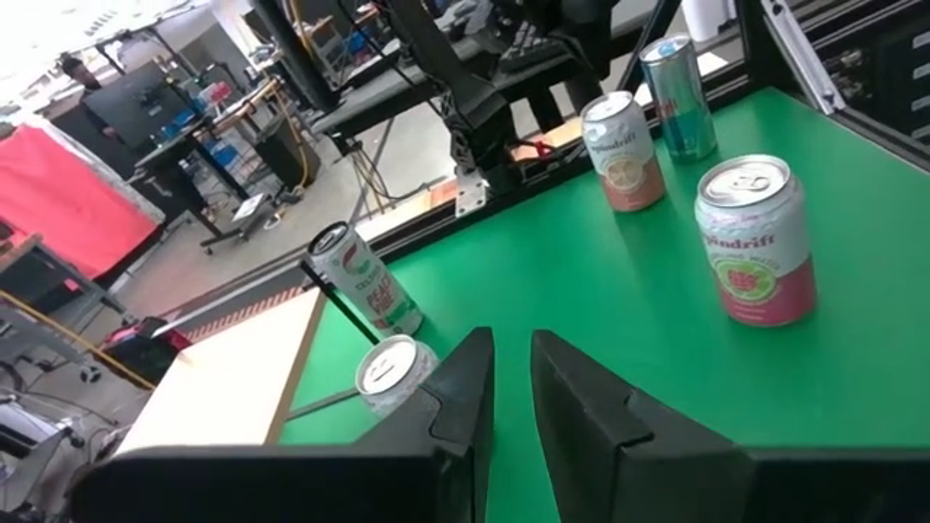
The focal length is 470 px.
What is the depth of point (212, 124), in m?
3.91
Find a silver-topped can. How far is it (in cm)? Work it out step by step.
Position in the image: (398, 363)
Opposite edges: (364, 399), (420, 343)
Size in the image = √((420 - 364)² + (399 - 343)²) = 79 px
Actual size ≈ 5.8 cm
Depth = focal length × actual size / size in the image = 470 × 5.8 / 79 = 34.5 cm
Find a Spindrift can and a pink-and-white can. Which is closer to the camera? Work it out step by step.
Spindrift can: at (343, 259), depth ≈ 49.8 cm
Pink-and-white can: at (750, 193), depth ≈ 29.9 cm
Compare the depths: 29.9 < 49.8
Answer: pink-and-white can
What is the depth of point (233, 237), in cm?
427.4
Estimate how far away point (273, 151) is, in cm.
415.5
